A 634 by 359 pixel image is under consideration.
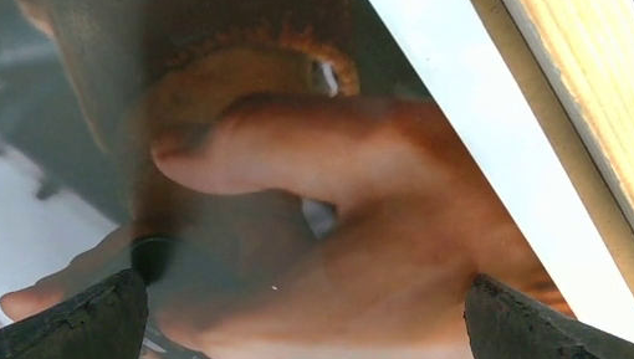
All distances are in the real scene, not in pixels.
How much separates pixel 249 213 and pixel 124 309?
0.039 metres

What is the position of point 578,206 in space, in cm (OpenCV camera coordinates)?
(6.6, 0.7, 13.4)

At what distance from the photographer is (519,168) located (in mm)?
129

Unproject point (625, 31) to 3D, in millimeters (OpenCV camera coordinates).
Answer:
(62, -29, 109)

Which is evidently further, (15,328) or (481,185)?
(481,185)

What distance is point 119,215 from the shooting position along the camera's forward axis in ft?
0.446

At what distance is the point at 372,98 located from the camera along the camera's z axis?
12.0cm

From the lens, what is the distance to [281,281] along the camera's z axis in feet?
0.486

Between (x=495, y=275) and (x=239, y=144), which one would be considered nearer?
(x=239, y=144)

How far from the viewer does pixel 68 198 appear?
0.133 m

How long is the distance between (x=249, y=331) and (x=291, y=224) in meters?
0.042

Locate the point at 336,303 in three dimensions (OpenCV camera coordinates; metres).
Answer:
(0.006, 0.036, 0.153)

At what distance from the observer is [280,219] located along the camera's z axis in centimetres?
13.7

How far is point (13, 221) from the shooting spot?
0.449 ft

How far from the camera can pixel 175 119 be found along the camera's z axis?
0.122 metres

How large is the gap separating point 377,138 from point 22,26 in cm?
7.9

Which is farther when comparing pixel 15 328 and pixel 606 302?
pixel 606 302

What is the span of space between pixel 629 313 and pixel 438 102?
3.60 inches

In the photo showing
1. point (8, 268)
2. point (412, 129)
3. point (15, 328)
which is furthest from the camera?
point (8, 268)

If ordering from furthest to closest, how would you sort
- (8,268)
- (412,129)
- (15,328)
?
1. (8,268)
2. (412,129)
3. (15,328)

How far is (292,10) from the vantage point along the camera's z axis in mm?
110

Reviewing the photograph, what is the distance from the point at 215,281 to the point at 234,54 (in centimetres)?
6.5
